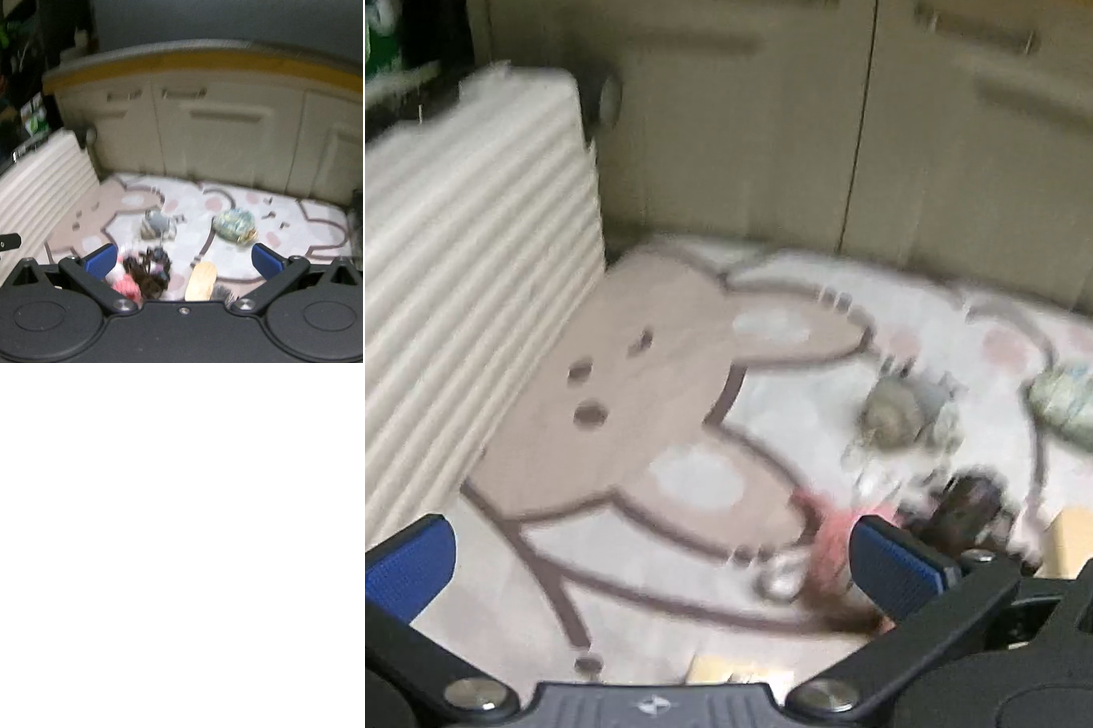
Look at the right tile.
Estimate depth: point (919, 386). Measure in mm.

407 mm.

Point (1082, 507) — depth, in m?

0.358 m.

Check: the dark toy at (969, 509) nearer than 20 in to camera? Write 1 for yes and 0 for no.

1

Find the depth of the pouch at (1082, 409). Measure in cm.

42.2 cm.

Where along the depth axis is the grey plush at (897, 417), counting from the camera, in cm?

39.7 cm.

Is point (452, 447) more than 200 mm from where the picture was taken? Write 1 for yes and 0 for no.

1

